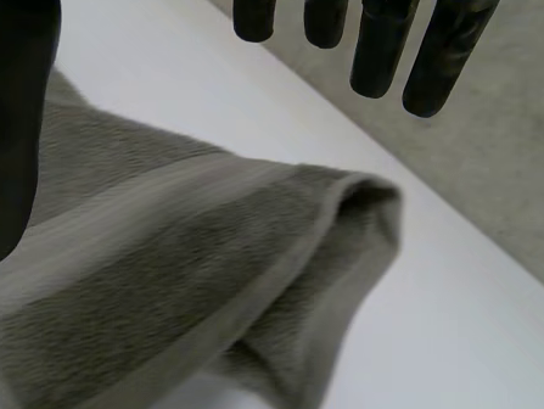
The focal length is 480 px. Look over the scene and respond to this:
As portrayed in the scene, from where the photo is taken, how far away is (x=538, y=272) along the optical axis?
707 mm

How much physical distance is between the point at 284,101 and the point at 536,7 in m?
0.33

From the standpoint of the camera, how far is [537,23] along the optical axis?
2.084 ft

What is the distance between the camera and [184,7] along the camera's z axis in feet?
2.38

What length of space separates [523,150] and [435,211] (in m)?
0.15

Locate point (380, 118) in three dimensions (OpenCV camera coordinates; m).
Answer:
(0.165, -0.131, 0.754)

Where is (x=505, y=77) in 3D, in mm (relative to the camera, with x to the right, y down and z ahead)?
(310, -169, 666)

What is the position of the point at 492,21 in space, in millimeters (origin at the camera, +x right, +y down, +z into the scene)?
(288, -240, 655)

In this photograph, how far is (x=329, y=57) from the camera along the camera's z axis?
0.77 m

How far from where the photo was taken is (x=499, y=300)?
57.2 centimetres

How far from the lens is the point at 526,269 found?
2.333ft

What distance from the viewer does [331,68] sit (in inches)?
30.24

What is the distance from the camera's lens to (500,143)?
0.69m

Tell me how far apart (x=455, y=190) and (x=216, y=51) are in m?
0.40

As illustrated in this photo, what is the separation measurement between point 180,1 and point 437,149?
0.45m

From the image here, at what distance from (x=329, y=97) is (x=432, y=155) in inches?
7.16

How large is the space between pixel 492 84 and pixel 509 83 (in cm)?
2.0

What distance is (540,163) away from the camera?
673 mm
